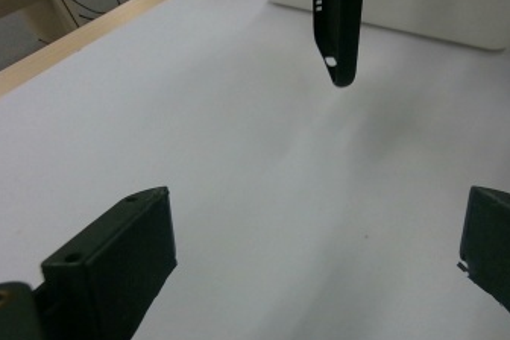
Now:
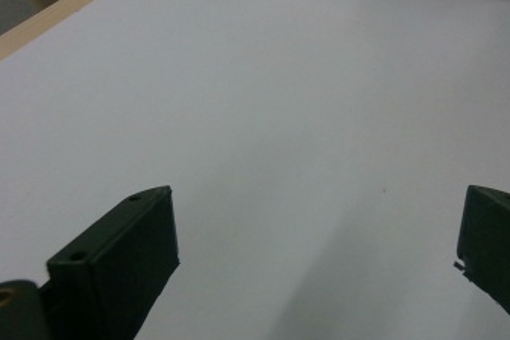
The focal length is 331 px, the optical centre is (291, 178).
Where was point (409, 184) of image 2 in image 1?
[387, 231]
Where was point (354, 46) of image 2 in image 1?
[339, 93]
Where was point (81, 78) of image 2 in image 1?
[75, 116]
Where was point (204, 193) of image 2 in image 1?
[190, 236]
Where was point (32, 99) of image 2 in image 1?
[26, 136]
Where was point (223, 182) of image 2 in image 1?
[209, 225]
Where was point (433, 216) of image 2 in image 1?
[409, 263]
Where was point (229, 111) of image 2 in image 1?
[218, 154]
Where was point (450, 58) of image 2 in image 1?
[427, 108]
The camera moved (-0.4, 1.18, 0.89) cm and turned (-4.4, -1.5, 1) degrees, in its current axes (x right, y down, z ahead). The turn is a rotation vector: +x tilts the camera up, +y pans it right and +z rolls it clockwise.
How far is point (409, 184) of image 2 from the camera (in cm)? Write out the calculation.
Same point in image 1: (387, 231)
Lens distortion: small
Corrected for the turn = (387, 231) rotated by (4.4, 1.5, -1) degrees = (396, 204)
Shift in y = 204 - 184 = 20 px
Pixels from centre = 204 - 178 = 26 px
Depth = (focal length * move down - pixels from centre * move ahead) / shift = (331 * 1.18 - 26 * 0.89) / 20 = (390.58 - 23.14) / 20 = 367.44 / 20 = 18.4 cm
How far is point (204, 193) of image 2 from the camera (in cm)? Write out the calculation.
Same point in image 1: (190, 236)
Lens distortion: small
Corrected for the turn = (190, 236) rotated by (4.4, 1.5, -1) degrees = (201, 211)
Shift in y = 211 - 193 = 18 px
Pixels from centre = 211 - 178 = 33 px
Depth = (focal length * move down - pixels from centre * move ahead) / shift = (331 * 1.18 - 33 * 0.89) / 18 = (390.58 - 29.37) / 18 = 361.21 / 18 = 20.1 cm
